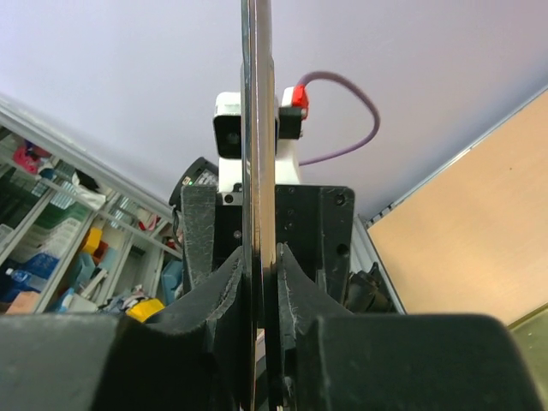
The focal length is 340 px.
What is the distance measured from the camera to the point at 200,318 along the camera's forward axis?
0.237ft

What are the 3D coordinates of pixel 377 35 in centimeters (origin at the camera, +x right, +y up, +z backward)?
(20.2, 34.3, -66.8)

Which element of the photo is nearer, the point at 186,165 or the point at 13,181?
the point at 186,165

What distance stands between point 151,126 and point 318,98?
36.1cm

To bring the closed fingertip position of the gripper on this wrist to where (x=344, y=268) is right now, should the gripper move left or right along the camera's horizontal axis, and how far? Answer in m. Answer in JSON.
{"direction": "right", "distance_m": 0.046}

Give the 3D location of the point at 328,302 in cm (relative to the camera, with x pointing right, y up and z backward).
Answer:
(1.3, -2.3, -8.4)

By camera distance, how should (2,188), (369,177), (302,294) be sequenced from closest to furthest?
(302,294), (369,177), (2,188)

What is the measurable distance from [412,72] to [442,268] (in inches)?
16.29

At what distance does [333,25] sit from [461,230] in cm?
47.9

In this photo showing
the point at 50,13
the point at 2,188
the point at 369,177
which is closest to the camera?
the point at 50,13

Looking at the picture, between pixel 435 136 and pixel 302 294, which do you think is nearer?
pixel 302 294

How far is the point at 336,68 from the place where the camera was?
27.55 inches

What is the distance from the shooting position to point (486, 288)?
58.2cm

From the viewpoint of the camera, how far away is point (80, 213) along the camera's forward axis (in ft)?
7.88

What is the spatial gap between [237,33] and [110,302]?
1.82 m

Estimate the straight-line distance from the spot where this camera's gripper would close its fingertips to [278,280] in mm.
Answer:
48

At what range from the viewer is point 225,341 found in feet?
0.23

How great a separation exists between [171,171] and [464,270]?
64.3 centimetres

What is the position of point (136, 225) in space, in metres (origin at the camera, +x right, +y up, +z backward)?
(-1.047, -0.133, -2.540)

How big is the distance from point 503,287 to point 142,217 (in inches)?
91.65

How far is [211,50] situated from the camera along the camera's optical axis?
635 millimetres

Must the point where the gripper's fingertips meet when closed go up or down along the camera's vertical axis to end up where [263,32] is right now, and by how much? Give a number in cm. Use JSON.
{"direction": "up", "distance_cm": 6.8}

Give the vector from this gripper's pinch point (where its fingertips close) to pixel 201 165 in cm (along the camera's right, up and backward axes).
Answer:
(-6.1, 5.7, -15.3)

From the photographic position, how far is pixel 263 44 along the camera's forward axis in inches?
3.72

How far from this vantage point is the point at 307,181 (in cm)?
86.1

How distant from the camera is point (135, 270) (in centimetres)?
254.6

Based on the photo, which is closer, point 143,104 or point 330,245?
point 330,245
